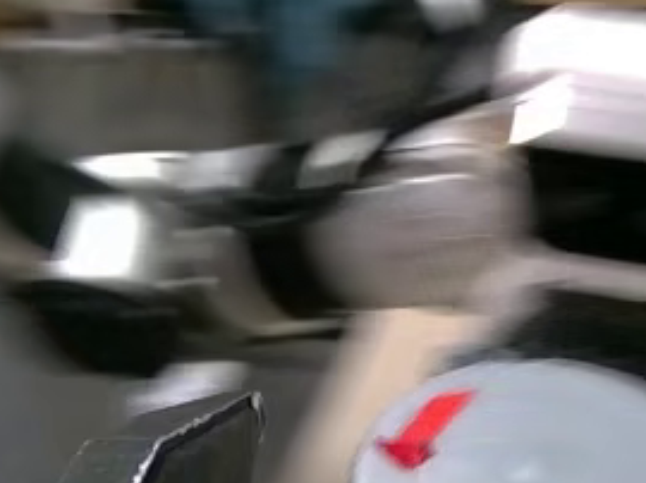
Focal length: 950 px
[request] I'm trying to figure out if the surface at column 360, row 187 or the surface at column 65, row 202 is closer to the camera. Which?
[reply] the surface at column 360, row 187
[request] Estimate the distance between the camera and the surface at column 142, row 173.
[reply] approximately 0.338 m
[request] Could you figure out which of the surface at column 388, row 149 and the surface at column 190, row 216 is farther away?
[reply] the surface at column 190, row 216
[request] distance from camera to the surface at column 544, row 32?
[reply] approximately 0.194 m
